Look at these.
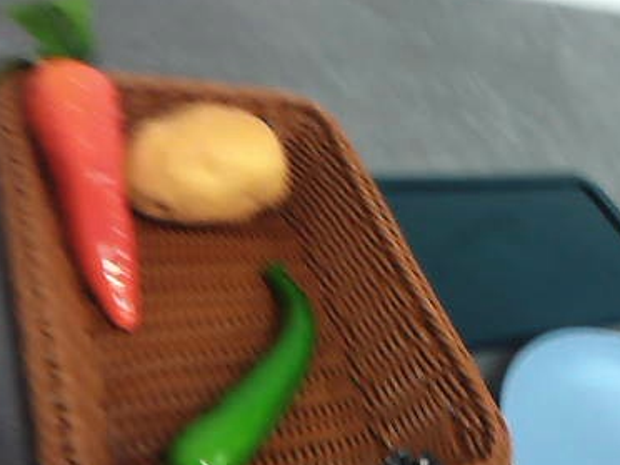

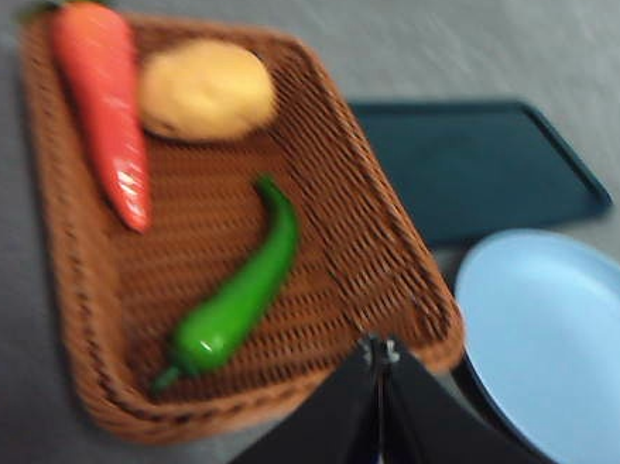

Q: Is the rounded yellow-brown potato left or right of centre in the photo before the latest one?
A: left
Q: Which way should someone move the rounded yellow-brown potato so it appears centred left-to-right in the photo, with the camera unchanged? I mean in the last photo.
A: right
